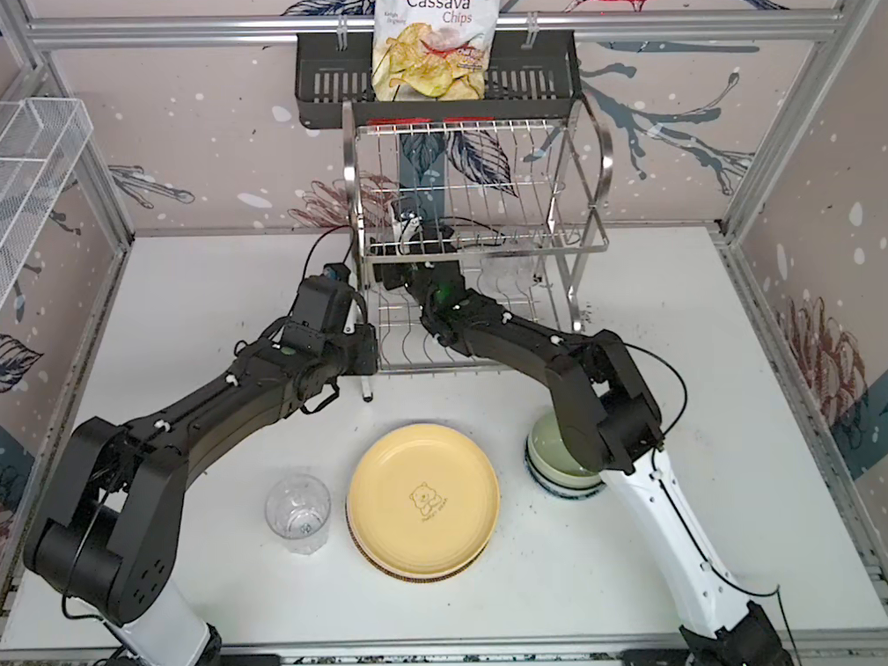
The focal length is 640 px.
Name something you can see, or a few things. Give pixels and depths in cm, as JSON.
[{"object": "yellow plate", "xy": [422, 501], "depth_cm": 86.2}]
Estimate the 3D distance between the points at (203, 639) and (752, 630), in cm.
55.9
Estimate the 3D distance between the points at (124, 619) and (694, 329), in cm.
95.3
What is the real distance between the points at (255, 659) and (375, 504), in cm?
22.9
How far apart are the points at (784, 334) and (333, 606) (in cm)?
88.5
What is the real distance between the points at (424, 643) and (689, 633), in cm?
31.1
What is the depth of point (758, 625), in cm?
66.0
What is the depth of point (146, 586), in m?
0.473
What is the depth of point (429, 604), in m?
0.809
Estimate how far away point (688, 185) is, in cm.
121.5
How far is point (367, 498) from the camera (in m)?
0.862
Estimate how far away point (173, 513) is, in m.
0.477
